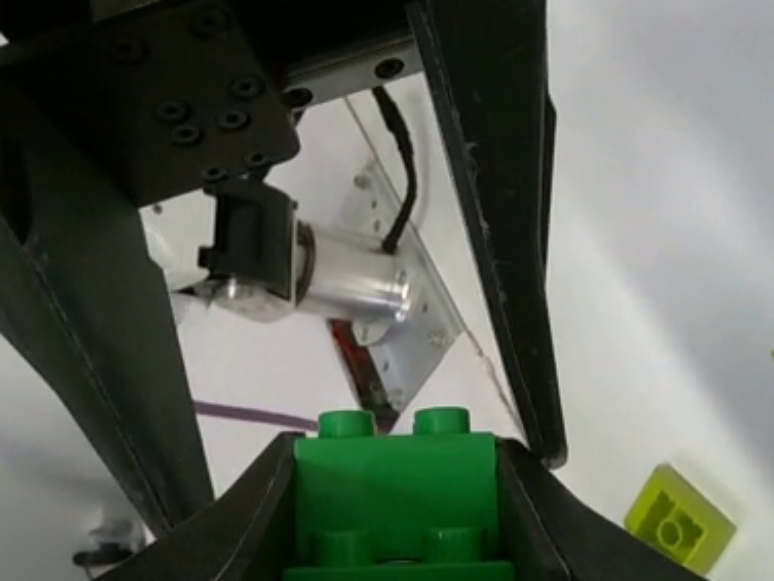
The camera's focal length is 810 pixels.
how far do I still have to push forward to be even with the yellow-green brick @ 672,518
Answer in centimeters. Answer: 9.5
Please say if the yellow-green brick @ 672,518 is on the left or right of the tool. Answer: right
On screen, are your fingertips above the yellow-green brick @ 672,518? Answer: yes
